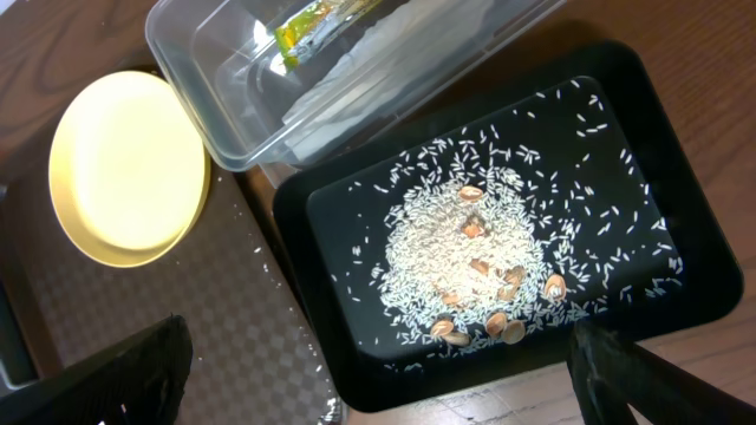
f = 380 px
Q1. Advance the TCP 200 mm along its approach direction: would it remain short of the black tray at (376,388)? Return JSON.
A1. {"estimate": false}

Q2. From the wrist cam's point of view, where is the black tray at (376,388) relative to the gripper's aim, horizontally and vertically in millimetres? Roughly is fine. Return JSON. Count left and up as positive.
A2. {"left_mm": 0, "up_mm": -187}

